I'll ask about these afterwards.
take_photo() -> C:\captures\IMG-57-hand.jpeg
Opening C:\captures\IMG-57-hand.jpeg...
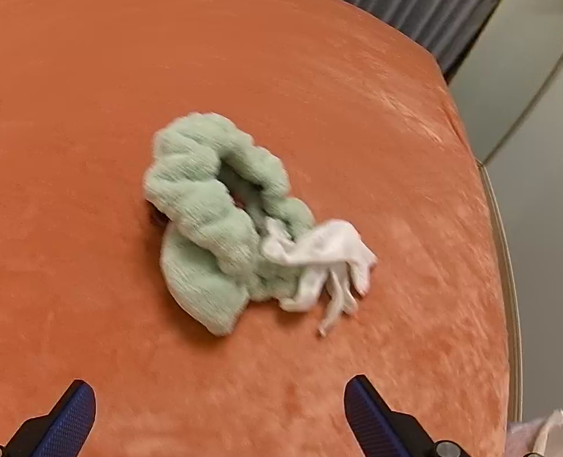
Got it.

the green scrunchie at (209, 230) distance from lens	20 cm.
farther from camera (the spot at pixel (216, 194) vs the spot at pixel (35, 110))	The spot at pixel (35, 110).
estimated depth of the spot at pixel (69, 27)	43 cm.
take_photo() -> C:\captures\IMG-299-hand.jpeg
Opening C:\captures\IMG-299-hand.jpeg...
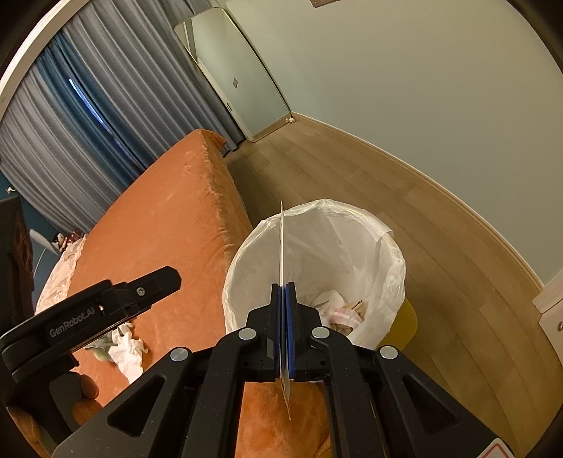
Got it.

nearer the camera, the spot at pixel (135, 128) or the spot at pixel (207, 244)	The spot at pixel (207, 244).
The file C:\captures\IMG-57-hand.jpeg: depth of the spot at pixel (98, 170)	29 cm.
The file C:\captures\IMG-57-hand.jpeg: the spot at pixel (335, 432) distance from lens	24 cm.
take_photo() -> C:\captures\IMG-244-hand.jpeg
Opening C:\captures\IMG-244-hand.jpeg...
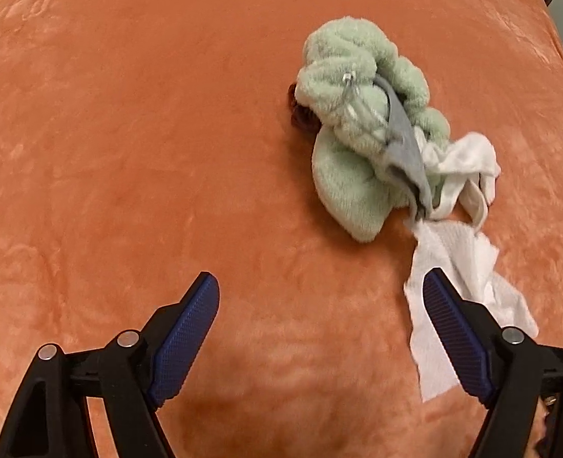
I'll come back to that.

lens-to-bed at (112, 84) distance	24 cm.
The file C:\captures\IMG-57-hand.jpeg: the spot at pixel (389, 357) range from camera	31 cm.
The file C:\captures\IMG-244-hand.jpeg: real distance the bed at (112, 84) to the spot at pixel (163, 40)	7 cm.
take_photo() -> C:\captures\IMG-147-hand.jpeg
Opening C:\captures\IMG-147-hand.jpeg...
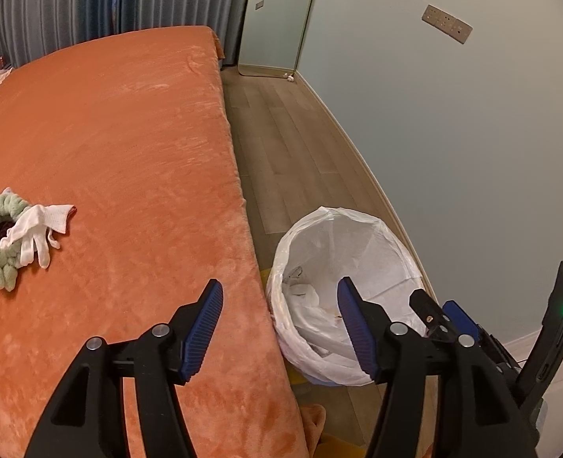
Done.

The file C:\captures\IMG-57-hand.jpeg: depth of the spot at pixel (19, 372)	17 cm.
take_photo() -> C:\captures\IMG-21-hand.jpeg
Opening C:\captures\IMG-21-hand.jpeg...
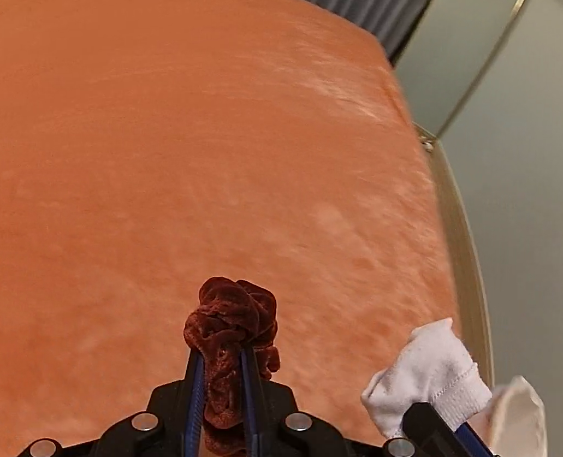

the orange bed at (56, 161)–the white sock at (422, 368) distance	37 cm.
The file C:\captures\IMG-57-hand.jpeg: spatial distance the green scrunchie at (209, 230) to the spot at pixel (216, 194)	2 cm.
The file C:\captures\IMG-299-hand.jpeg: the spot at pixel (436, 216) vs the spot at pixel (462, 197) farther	The spot at pixel (436, 216).
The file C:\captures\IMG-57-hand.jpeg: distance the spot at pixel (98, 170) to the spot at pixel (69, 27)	36 cm.
